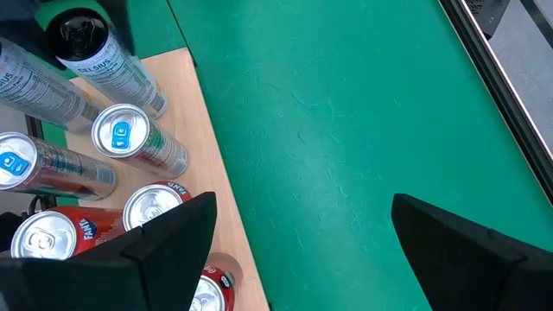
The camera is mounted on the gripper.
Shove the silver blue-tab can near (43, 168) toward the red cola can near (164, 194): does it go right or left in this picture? right
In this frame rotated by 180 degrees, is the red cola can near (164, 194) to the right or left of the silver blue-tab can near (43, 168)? left
